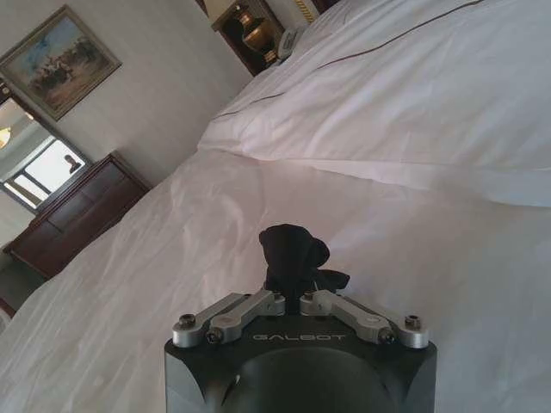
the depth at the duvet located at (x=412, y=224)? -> ~332 millimetres
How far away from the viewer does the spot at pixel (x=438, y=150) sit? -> ~305 millimetres
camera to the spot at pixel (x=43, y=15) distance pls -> ~2770 millimetres
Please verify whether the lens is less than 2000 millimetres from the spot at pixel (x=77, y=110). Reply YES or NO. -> NO
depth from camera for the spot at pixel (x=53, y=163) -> ~3015 millimetres
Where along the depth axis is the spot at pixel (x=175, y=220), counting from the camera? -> ~873 millimetres
